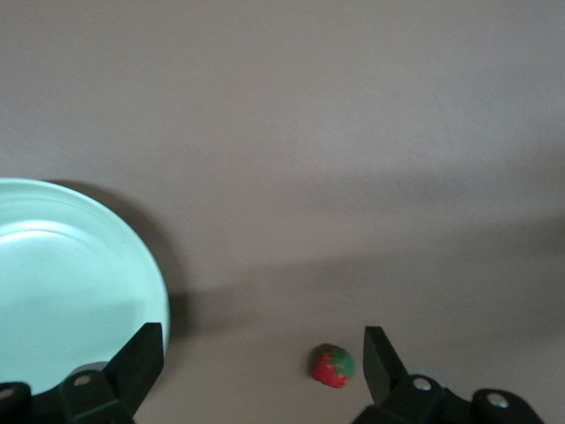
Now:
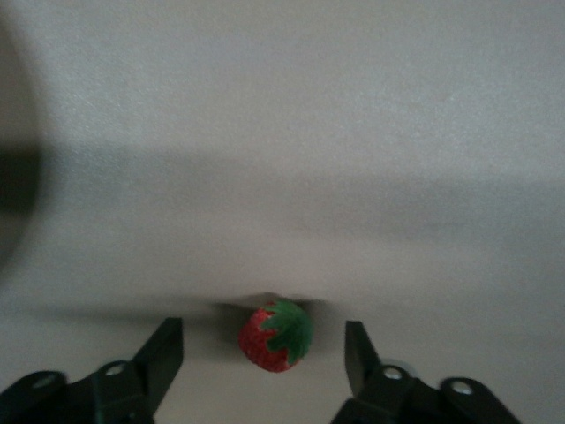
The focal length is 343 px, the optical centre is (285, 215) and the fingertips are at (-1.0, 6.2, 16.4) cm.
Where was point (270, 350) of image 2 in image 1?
[336, 376]
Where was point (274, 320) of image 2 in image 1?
[334, 359]
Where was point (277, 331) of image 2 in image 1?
[338, 365]
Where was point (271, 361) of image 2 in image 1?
[341, 382]
